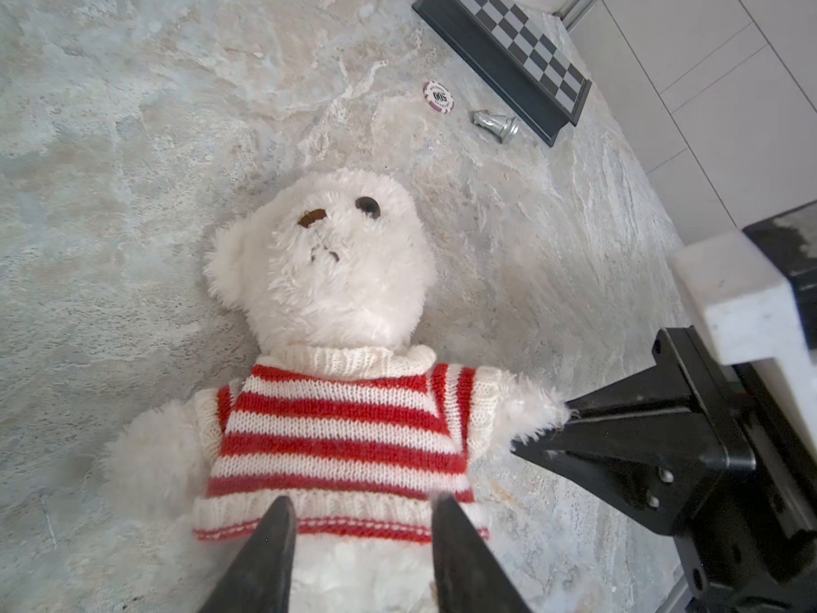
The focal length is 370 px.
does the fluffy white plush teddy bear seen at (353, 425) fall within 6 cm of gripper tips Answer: no
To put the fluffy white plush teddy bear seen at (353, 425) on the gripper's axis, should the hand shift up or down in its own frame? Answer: down
